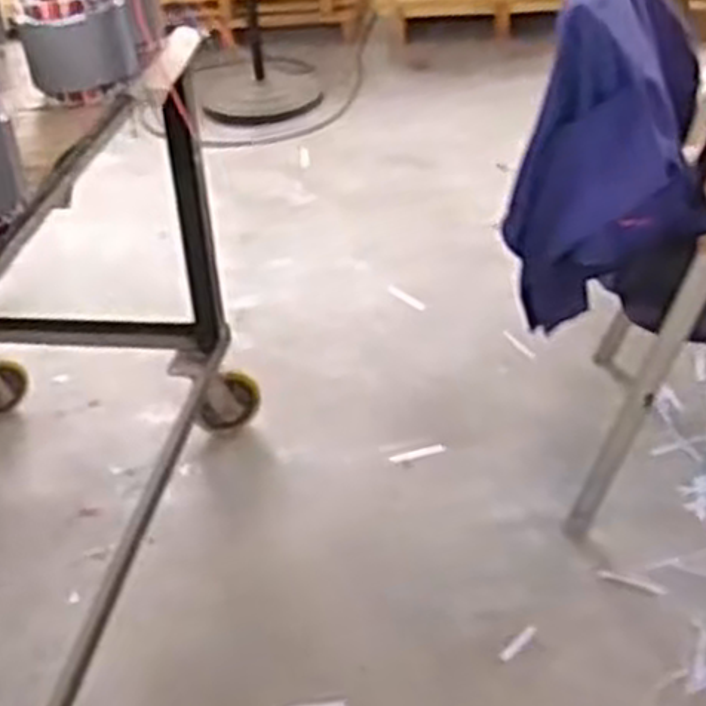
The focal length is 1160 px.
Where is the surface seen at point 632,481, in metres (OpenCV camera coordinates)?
(0.537, 0.245, 2.280)

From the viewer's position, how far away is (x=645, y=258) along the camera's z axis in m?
1.837

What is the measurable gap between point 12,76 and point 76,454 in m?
0.836

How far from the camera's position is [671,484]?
90.26 inches

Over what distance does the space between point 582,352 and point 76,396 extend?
3.825ft

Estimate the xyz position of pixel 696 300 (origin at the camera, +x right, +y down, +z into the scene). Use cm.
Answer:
(55.7, -8.7, 191.1)

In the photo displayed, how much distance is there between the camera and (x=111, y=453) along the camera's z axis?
250.3 cm

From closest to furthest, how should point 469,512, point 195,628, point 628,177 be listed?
point 628,177, point 195,628, point 469,512

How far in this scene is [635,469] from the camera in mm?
2290

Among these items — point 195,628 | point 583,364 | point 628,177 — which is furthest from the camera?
point 583,364

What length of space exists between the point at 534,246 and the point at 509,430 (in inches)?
26.18

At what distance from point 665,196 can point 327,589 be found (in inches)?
33.76

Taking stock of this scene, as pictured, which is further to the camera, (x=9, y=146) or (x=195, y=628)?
(x=195, y=628)

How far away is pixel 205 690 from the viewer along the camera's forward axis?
6.166 ft

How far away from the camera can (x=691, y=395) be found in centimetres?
254.8

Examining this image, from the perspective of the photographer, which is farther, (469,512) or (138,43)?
(469,512)

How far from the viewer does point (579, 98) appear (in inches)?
67.63

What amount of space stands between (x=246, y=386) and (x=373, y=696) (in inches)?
31.05

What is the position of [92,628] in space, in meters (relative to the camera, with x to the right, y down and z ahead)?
(-0.404, 0.425, 1.809)

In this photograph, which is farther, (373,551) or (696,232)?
(373,551)

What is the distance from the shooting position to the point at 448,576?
206.6cm

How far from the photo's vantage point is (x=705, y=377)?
258.0cm

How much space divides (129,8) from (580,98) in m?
0.706
